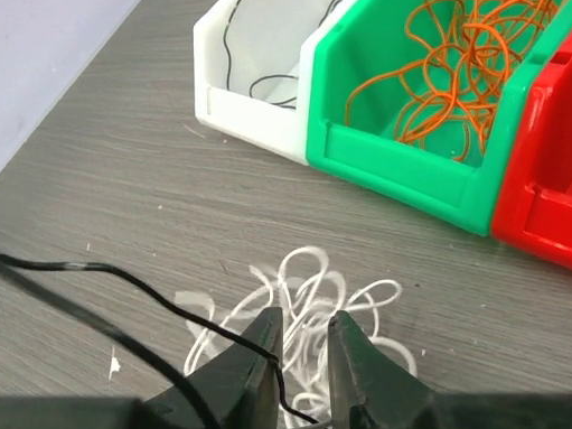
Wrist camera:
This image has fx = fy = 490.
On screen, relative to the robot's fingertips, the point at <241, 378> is lower.
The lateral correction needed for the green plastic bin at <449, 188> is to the right.
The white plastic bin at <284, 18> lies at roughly 37 cm from the camera.
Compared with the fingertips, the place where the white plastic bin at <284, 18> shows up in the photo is higher.
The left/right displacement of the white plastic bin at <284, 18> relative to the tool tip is 2 cm left.
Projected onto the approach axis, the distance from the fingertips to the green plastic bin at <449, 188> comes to 9 cm.
